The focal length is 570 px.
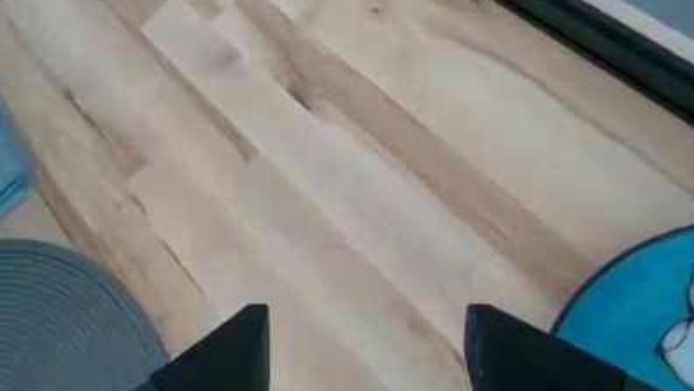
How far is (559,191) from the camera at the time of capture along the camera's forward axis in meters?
0.339

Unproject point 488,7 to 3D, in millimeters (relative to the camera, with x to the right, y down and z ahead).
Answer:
(94, -125, 397)

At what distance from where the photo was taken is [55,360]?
15.00 inches

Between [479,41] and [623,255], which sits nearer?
[623,255]

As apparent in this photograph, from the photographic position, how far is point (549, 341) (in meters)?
0.087

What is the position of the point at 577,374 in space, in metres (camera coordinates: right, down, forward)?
(0.030, 0.024, 0.075)

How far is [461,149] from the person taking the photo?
1.194 ft

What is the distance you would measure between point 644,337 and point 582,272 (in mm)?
46

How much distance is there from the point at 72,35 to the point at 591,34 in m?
0.416

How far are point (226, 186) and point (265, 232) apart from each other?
4.8 cm

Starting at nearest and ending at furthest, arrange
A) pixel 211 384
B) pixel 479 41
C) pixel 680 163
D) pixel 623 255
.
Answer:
1. pixel 211 384
2. pixel 623 255
3. pixel 680 163
4. pixel 479 41

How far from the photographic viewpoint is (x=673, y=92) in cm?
33.4

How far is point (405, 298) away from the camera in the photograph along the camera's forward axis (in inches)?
13.31

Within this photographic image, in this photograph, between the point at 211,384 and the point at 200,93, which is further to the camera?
the point at 200,93

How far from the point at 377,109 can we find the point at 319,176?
0.060 metres

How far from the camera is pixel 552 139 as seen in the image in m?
0.351

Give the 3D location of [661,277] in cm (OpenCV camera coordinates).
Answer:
(15.9, 4.2, 29.2)

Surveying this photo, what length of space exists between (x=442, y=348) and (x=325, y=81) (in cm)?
20.1

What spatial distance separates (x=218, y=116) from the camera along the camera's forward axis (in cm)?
42.4

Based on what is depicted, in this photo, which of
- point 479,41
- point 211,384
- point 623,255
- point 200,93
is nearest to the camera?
point 211,384

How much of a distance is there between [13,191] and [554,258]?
1.325 feet

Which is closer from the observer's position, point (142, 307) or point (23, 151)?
point (142, 307)

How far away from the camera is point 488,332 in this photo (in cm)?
9.4
